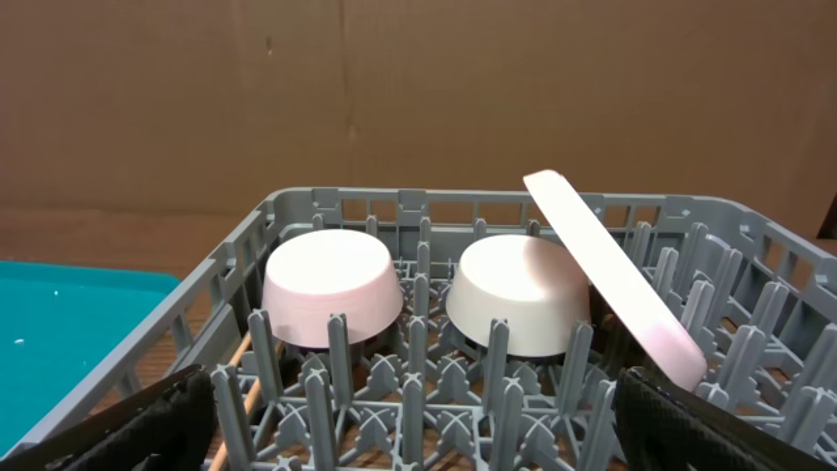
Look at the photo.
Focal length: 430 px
**I'm teleoperating. How do I nudge the gripper in its own frame to get to the grey dish rack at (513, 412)?
a: 5cm to the right, 11cm down and 10cm forward
b: 5cm to the left, 11cm down and 10cm forward
c: 5cm to the left, 11cm up and 10cm forward
d: 5cm to the right, 11cm up and 10cm forward**
a

**Say how far the tool tip is from the round white bowl at (521, 285).
a: 42cm
b: 23cm**
b

